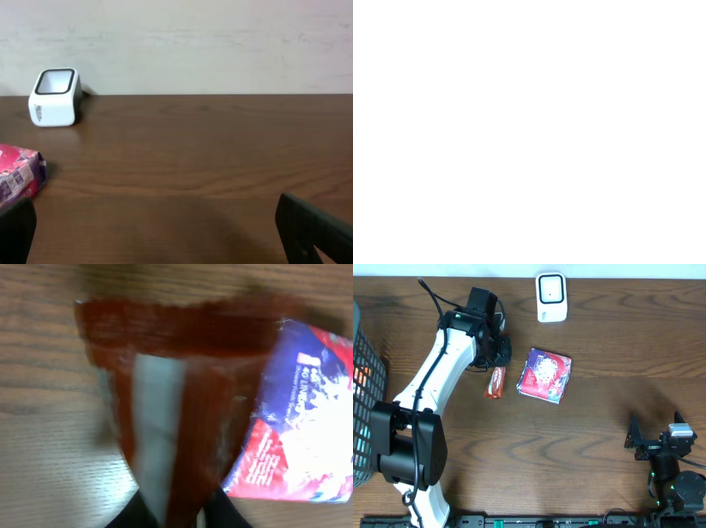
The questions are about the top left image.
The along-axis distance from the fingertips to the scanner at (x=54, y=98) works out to 37 centimetres.
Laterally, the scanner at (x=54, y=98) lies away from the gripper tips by 19 centimetres left.
